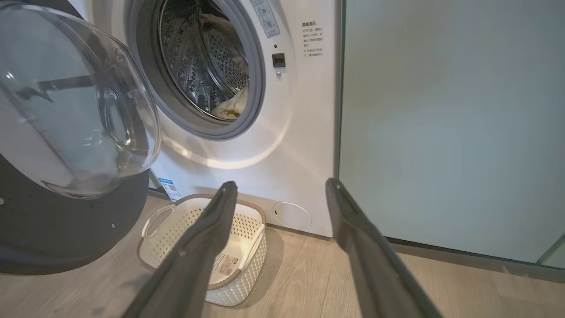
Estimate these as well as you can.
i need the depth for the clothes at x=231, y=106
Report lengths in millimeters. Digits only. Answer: 624
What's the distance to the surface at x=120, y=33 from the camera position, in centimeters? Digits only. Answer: 43.5
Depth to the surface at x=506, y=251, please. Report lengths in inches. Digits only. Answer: 16.2
